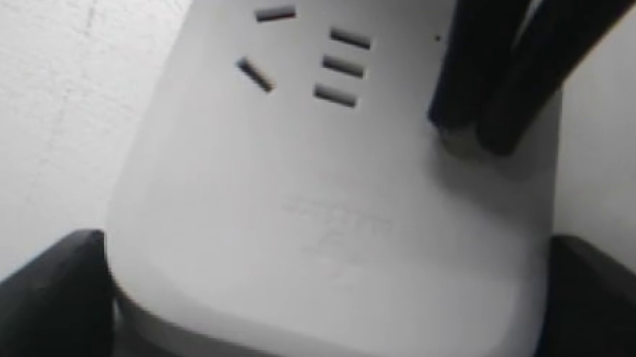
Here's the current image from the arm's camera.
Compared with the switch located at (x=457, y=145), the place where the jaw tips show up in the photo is lower.
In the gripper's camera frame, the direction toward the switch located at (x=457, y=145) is up.
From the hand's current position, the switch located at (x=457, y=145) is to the right.
